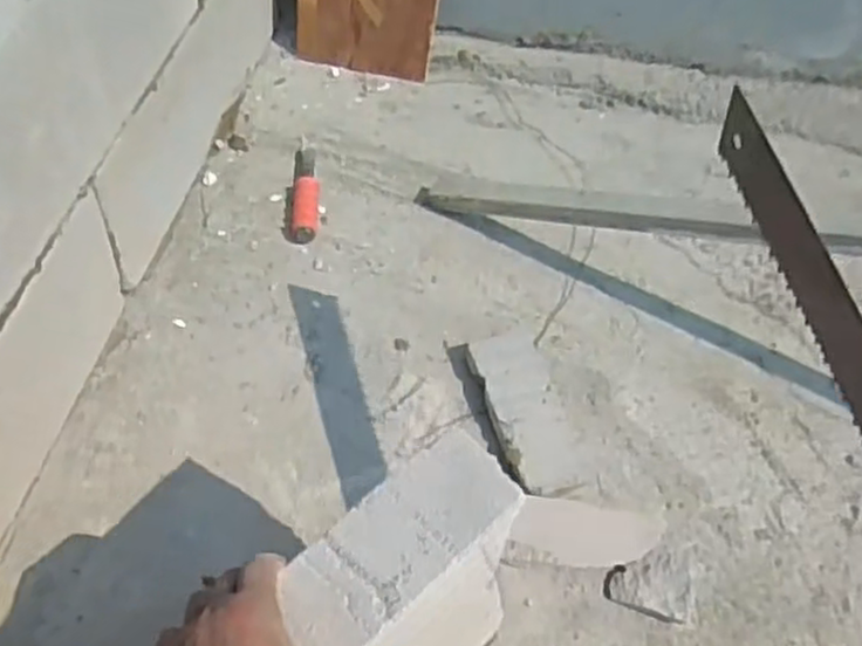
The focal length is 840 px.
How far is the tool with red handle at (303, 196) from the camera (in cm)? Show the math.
Opposite edges: (303, 147), (303, 244)
Real span ≈ 12.9 cm
Apparent span = 244 - 147 = 97 px
Distance from the camera = focal length * real span / apparent span = 840 * 12.9 / 97 = 111.7 cm
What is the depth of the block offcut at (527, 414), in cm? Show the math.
Opposite edges: (496, 336), (556, 496)
Real span ≈ 19.1 cm
Apparent span = sqrt((556 - 496)^2 + (496 - 336)^2) = 171 px
Distance from the camera = focal length * real span / apparent span = 840 * 19.1 / 171 = 93.8 cm
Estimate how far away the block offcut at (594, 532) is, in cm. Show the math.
Opposite edges: (512, 521), (650, 549)
Real span ≈ 14.6 cm
Apparent span = sqrt((650 - 512)^2 + (549 - 521)^2) = 141 px
Distance from the camera = focal length * real span / apparent span = 840 * 14.6 / 141 = 87.0 cm
